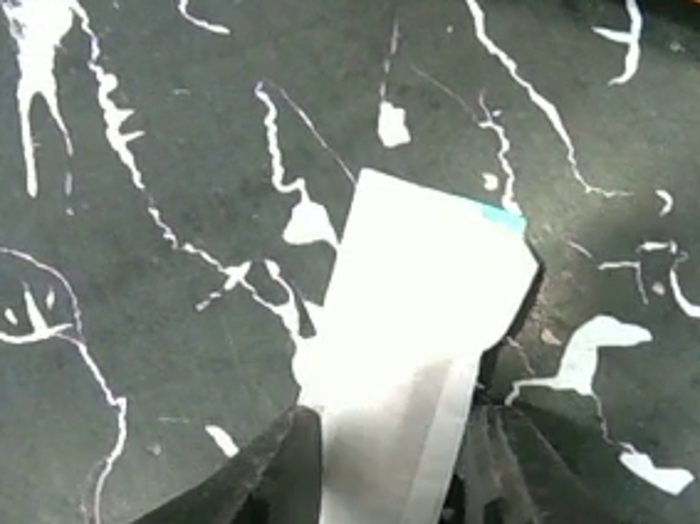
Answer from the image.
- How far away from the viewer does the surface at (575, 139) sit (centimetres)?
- 14.9 centimetres
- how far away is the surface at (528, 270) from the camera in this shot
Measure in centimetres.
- 14.8 centimetres
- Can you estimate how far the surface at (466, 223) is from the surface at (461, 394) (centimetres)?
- 2.6 centimetres
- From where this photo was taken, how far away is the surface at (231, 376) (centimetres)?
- 16.4 centimetres
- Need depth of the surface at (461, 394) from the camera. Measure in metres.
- 0.147 metres
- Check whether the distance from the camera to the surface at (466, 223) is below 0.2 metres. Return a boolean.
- true
